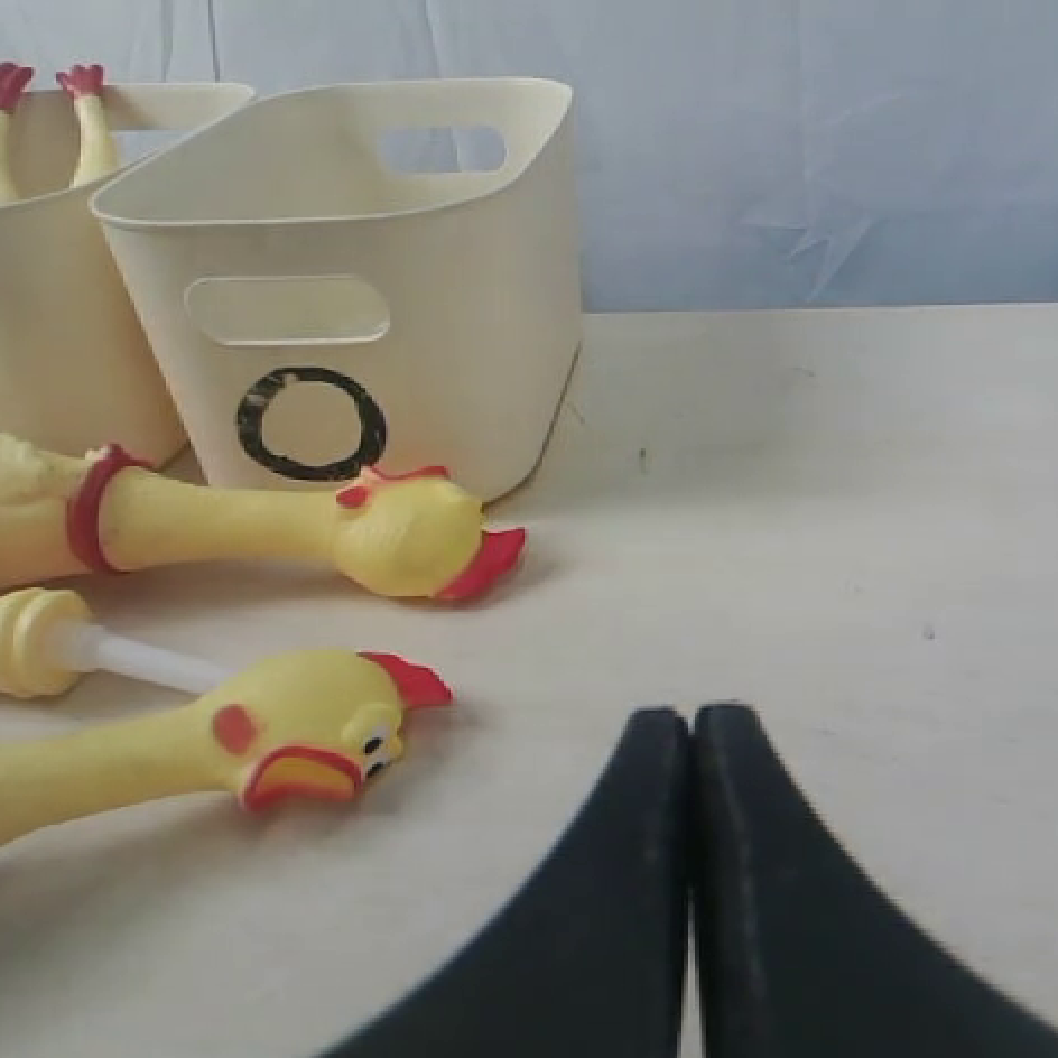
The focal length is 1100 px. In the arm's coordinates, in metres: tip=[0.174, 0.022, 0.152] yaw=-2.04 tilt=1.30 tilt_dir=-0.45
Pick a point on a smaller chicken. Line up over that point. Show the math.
Smaller chicken: pixel (308, 722)
Spot straight below the gripper: below the image
Offset right in the image ≈ -0.122 m
Offset up in the image ≈ 0.157 m
Image right, in the arm's axes = (cos(yaw), sin(yaw)) = (cos(-2.04), sin(-2.04)) = (-0.452, -0.892)
Image up, in the arm's axes = (-sin(yaw), cos(yaw)) = (0.892, -0.452)
Move = offset right × image right + offset up × image up = -0.122 × (-0.452, -0.892) + 0.157 × (0.892, -0.452) = (0.195, 0.038) m
New position = tip + move = (0.174, 0.022) + (0.195, 0.038) = (0.369, 0.060) m
Distance to move = √(0.195² + 0.038²) = 0.199 m
Already lined up (within 0.02 m)? 0.199 ≥ 0.02, so no
